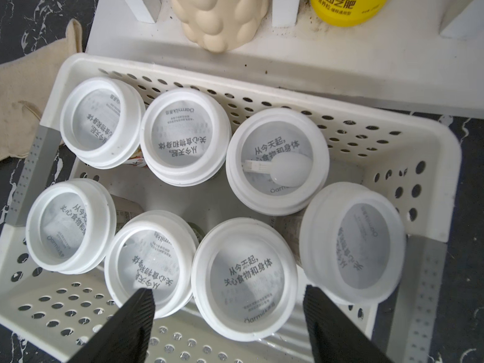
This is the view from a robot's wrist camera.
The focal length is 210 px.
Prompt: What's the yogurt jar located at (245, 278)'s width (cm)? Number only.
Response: 6.8

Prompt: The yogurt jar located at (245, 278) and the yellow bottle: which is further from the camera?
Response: yellow bottle

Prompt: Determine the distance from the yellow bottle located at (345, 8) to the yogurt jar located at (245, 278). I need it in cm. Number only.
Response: 22.6

